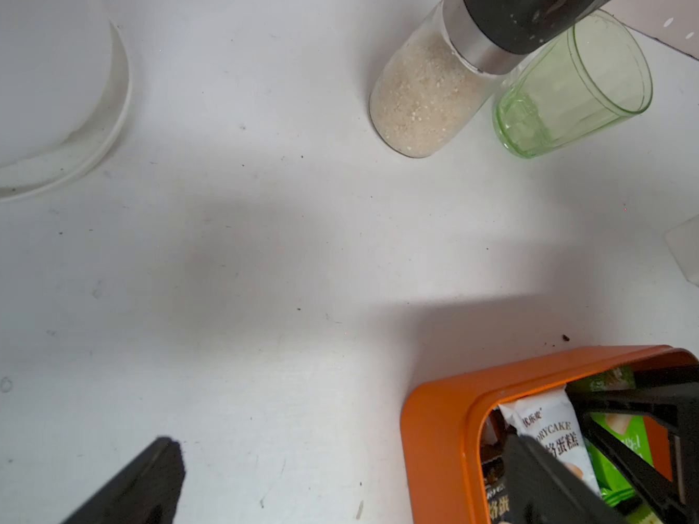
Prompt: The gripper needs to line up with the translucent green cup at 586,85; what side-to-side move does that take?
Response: Maybe 15 centimeters to the right.

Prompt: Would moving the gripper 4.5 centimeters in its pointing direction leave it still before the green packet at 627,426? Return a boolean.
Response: true

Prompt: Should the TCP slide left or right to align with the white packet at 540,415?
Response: Looks like right.

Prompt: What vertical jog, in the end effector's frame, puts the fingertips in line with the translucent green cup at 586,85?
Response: The gripper should go 8 centimeters up.

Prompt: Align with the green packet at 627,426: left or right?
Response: Right, as far as I can tell.

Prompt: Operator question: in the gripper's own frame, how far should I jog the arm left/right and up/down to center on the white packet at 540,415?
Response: Move 10 centimeters to the right and 7 centimeters down.

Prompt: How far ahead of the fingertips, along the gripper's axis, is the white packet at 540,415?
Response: The white packet at 540,415 is 7 centimeters ahead.

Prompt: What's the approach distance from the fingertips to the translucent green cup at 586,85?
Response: 17 centimeters from the fingertips.

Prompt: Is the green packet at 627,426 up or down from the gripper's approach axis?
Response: To aim directly at the green packet at 627,426, the end effector must shift, in its own frame, down.

